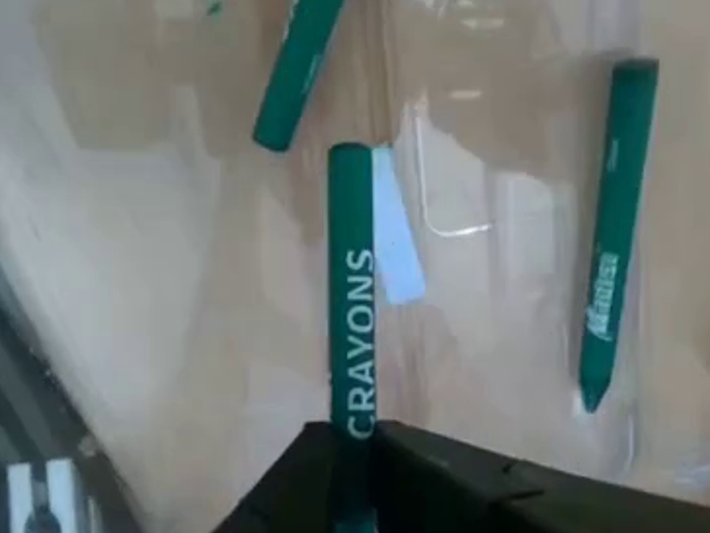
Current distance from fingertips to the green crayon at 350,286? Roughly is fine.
3 cm
